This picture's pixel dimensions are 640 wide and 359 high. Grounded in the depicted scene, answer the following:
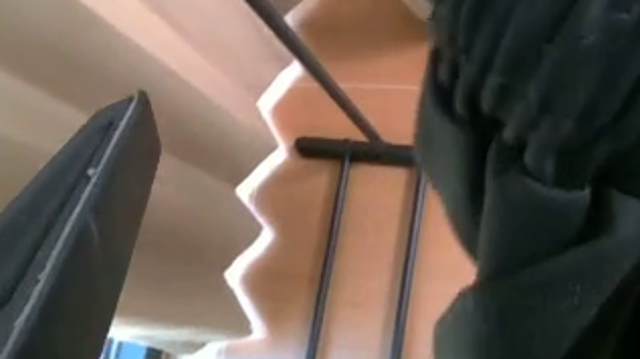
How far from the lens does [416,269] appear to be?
1253 millimetres

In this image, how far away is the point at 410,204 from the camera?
4.237ft

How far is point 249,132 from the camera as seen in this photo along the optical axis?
1.269 m

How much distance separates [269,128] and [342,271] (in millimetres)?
333

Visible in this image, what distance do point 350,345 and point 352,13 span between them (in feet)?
2.348

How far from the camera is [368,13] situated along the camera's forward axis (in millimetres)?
1444

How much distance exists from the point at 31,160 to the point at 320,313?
66.8 centimetres

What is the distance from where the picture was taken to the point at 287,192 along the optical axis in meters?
1.389

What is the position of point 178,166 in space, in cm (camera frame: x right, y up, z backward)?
(-24.5, 2.5, -117.3)

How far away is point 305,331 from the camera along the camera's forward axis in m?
1.295

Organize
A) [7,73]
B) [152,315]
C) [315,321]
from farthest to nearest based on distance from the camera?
[315,321] > [152,315] > [7,73]

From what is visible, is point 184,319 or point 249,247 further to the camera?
point 249,247

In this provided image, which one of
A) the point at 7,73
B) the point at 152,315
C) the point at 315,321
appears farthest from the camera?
the point at 315,321

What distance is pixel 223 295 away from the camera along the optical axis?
49.79 inches

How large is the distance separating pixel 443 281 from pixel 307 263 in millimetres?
274

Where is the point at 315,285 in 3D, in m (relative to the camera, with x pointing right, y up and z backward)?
(-0.005, -0.207, -1.313)

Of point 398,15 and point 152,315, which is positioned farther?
point 398,15

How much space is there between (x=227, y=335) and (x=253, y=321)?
0.406ft

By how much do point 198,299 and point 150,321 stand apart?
0.577 ft

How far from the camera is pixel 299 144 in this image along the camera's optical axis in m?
1.386

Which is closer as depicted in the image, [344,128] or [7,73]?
[7,73]

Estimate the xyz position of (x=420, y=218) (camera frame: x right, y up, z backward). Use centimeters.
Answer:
(19.8, -7.5, -127.7)

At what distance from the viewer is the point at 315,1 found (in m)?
1.498
